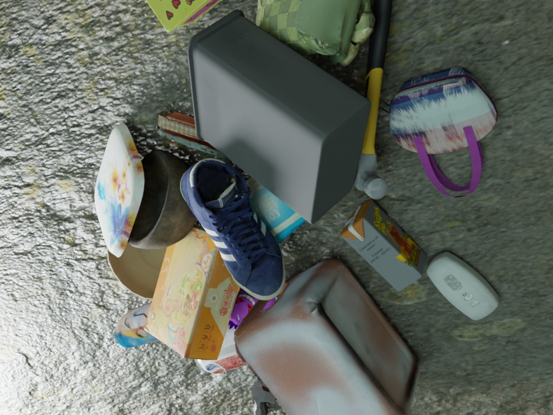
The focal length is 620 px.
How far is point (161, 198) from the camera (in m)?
0.984
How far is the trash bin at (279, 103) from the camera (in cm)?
80.9
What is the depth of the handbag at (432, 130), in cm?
83.8
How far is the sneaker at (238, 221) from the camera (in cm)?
89.4
